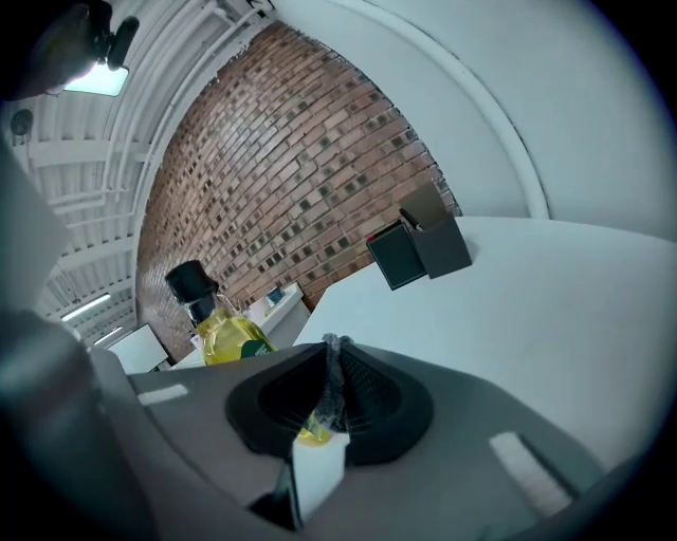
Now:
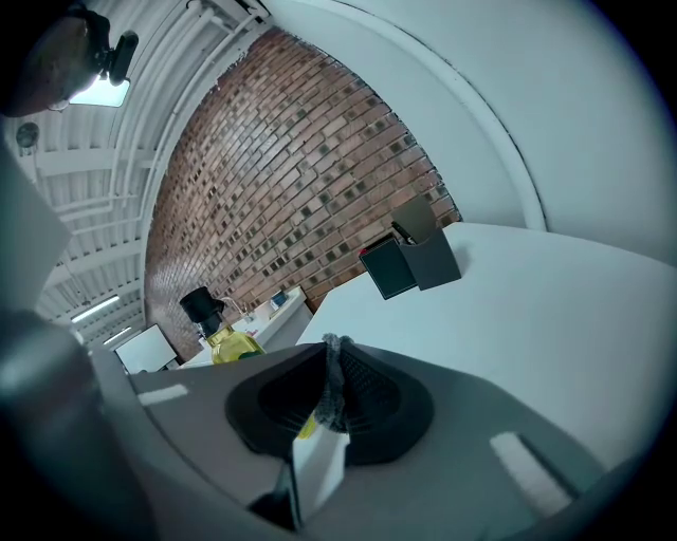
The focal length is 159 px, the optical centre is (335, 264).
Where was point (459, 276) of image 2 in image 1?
[470, 262]
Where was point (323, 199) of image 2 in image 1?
[322, 192]
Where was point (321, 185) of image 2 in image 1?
[321, 178]
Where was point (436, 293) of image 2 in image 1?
[444, 283]
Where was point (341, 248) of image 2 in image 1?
[340, 243]
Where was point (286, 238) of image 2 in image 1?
[283, 232]
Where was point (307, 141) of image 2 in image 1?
[307, 133]
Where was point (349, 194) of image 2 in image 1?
[350, 188]
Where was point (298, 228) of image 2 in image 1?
[296, 222]
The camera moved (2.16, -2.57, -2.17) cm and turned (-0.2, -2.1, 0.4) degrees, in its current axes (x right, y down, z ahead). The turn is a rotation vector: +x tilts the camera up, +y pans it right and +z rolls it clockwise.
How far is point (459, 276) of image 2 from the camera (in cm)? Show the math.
Same point in image 1: (470, 262)
Lens distortion: too large to triangulate
Estimated depth ≈ 23.7 cm
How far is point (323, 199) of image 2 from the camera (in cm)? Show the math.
Same point in image 1: (322, 192)
Lens distortion: small
Corrected for the turn = (322, 192) rotated by (0.2, 2.1, -0.4) degrees = (327, 192)
Parallax in y = 192 − 199 = -7 px, too small to triangulate
Estimated depth ≈ 67.8 cm
